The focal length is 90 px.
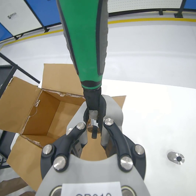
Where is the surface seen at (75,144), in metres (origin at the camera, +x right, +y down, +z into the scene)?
(-0.019, 0.040, 0.076)

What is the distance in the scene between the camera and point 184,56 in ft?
3.751

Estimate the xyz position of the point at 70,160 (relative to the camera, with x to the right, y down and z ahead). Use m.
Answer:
(-0.019, 0.043, 0.061)

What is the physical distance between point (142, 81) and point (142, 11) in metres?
1.484

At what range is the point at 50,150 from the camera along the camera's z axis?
0.067 metres

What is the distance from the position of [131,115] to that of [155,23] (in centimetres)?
195.8

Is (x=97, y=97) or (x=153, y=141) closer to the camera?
(x=97, y=97)

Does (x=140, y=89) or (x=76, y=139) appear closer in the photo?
(x=76, y=139)

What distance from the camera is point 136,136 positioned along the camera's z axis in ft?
1.295

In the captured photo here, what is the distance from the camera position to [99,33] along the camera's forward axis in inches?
2.53

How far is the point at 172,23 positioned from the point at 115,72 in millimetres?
1373

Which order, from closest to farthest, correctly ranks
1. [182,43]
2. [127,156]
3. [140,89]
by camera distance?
[127,156], [140,89], [182,43]

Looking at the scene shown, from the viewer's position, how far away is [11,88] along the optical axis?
34.8 centimetres

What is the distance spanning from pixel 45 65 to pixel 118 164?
1.589 ft

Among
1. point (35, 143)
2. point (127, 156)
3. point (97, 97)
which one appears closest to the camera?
point (127, 156)

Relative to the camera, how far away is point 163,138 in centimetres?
36.7

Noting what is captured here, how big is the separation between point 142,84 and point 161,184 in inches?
16.84

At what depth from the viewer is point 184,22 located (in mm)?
1331

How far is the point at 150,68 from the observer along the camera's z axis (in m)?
1.214

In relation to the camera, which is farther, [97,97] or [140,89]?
[140,89]

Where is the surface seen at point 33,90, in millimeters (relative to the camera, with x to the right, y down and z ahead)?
(-300, -32, 399)

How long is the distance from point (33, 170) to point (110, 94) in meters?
0.442

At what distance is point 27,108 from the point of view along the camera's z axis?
1.258ft
